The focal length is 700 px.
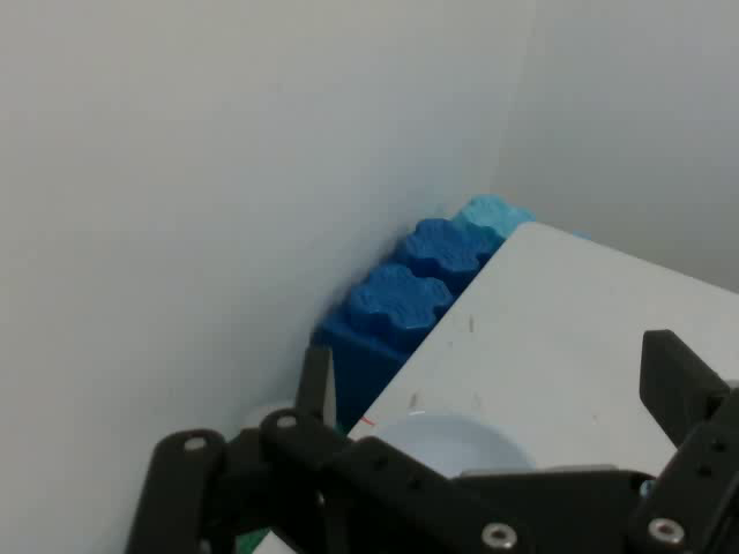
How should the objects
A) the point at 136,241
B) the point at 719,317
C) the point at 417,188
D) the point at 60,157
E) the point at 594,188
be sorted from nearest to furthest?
the point at 60,157 < the point at 136,241 < the point at 719,317 < the point at 417,188 < the point at 594,188

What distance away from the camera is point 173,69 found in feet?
1.590

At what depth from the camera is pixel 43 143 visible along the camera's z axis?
41.7cm

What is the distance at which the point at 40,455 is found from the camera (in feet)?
1.724

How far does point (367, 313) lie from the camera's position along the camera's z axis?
2.783ft

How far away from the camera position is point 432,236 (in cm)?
99.7

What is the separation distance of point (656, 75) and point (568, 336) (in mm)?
498

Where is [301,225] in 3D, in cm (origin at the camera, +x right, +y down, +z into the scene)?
(-7.2, -5.3, 73.3)

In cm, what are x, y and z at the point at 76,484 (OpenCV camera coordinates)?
(-23.9, 17.0, 57.5)

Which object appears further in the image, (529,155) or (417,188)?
(529,155)

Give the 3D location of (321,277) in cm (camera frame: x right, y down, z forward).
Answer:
(-5.7, 0.2, 82.4)

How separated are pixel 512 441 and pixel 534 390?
19.5 centimetres

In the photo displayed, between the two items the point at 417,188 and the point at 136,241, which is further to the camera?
the point at 417,188

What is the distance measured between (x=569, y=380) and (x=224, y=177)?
0.415 m

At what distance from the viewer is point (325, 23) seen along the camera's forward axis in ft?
2.042

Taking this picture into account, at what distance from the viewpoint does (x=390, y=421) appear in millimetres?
554

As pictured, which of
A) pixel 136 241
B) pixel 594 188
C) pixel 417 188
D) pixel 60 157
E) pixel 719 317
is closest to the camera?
pixel 60 157

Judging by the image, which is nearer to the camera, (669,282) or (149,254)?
(149,254)

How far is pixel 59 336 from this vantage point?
493mm

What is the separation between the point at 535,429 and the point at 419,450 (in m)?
0.173

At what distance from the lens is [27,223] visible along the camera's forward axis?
0.431m

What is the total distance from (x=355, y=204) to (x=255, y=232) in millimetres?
195

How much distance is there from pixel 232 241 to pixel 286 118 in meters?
0.122
